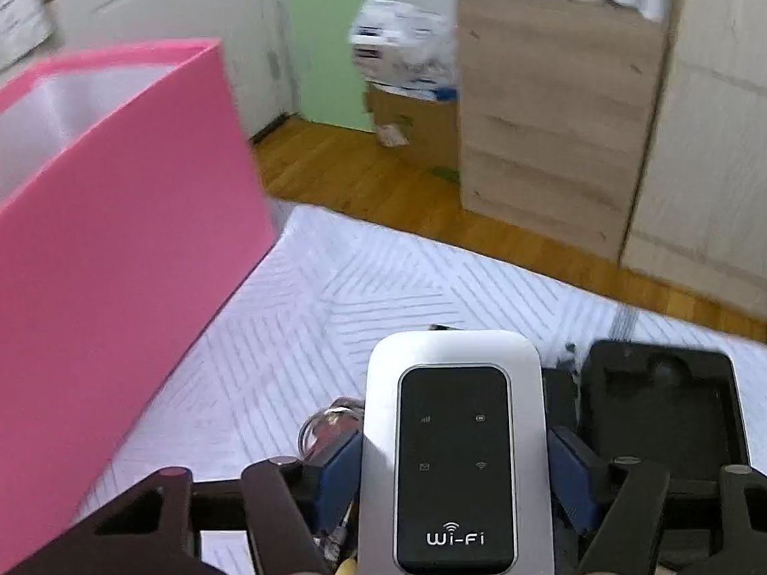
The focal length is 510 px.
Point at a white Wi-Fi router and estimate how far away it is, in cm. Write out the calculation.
Pixel: (453, 358)
Edge pixels: (363, 456), (547, 456)
Apparent size = 547 - 363 = 184 px
Actual size ≈ 4.6 cm
Distance from the camera = focal length * actual size / apparent size = 510 * 4.6 / 184 = 12.8 cm
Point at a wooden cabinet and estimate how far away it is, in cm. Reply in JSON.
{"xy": [548, 128], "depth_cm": 107.2}
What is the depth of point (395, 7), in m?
1.19
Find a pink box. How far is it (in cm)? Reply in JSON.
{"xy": [87, 263], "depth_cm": 13.9}
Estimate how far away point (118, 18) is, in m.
0.99
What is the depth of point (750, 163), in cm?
84.7
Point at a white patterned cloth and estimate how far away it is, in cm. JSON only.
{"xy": [358, 297], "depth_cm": 22.2}
